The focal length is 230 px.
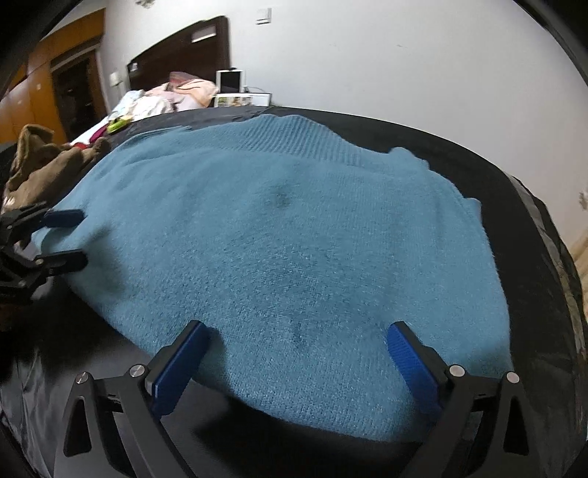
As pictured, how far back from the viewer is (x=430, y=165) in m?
0.28

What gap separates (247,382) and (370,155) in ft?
0.84

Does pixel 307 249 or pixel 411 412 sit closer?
pixel 411 412

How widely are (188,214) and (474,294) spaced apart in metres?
0.21

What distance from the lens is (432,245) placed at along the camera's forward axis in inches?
5.82

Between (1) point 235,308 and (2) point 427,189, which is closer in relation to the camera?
(1) point 235,308

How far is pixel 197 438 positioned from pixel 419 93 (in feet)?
3.36

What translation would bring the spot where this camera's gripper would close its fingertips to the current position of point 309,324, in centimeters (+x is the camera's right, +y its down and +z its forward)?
(0.5, -0.2, -1.7)

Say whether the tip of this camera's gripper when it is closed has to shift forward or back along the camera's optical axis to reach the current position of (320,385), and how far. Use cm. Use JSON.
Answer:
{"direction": "back", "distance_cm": 3.6}

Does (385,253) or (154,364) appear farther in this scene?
(385,253)

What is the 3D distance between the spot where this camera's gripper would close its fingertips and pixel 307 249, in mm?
42

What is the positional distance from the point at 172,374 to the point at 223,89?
1220 mm

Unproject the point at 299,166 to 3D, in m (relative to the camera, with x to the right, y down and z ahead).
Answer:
(0.002, -0.088, 0.210)

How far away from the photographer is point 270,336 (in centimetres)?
10.7

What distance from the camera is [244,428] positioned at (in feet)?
0.29

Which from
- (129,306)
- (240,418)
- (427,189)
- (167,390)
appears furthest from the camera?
(427,189)

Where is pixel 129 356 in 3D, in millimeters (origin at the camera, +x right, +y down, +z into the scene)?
(-106, 64, 104)

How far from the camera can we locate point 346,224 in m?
0.16

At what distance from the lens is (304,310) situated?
0.12 metres

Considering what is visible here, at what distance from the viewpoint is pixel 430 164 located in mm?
281

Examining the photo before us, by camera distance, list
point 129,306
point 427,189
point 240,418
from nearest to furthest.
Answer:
1. point 240,418
2. point 129,306
3. point 427,189

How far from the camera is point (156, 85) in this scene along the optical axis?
120.5 centimetres

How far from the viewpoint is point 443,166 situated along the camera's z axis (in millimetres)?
281

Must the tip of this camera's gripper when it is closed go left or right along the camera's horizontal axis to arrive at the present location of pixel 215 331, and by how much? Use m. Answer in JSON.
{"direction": "left", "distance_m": 0.043}

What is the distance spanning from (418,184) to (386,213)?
0.228ft

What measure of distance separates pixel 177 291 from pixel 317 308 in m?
0.08

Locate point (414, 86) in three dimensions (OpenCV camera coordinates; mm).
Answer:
(446, -642, 593)
